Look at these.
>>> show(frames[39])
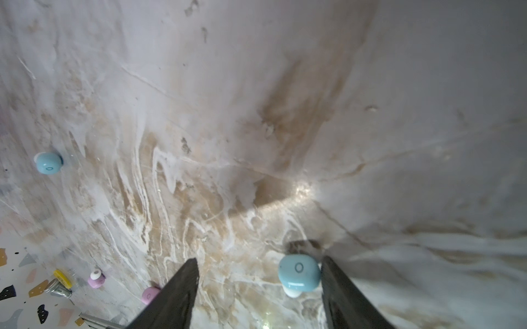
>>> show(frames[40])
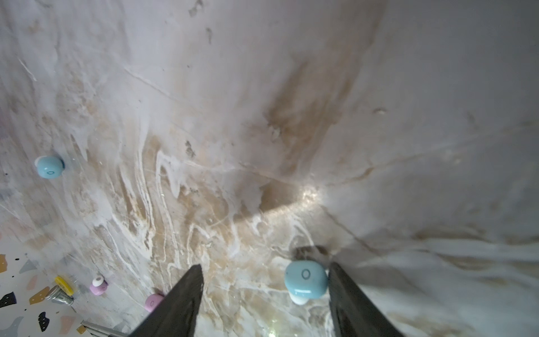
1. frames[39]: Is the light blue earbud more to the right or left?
left
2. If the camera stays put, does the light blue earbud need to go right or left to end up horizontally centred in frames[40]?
right
